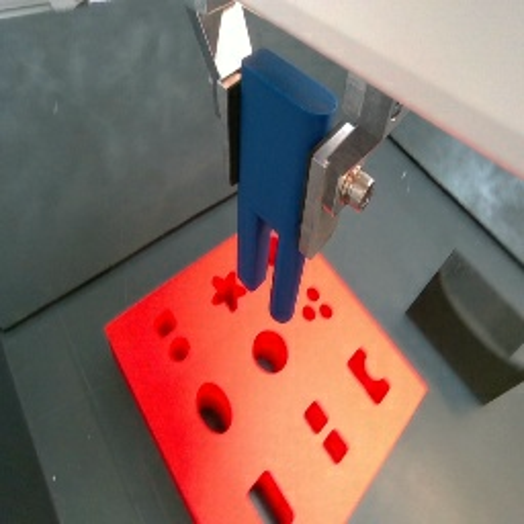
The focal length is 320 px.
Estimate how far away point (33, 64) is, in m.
0.318
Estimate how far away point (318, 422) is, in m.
0.306
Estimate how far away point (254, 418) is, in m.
0.284
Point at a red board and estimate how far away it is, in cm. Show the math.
Position in the image: (252, 416)
Edges: (169, 463), (372, 317)
Span in the image = √((372 - 169)² + (463 - 317)²) = 250 px
Physical span ≈ 23.3 cm
Distance from the camera = focal length · physical span / span in the image = 320 · 23.3 / 250 = 29.8 cm
